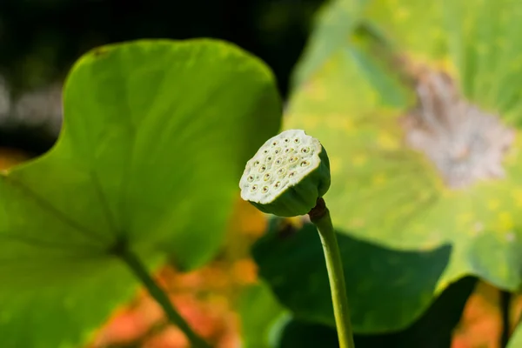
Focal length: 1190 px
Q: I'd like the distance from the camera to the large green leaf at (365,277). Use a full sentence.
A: Measured from the camera, the large green leaf at (365,277) is 1.53 meters away.
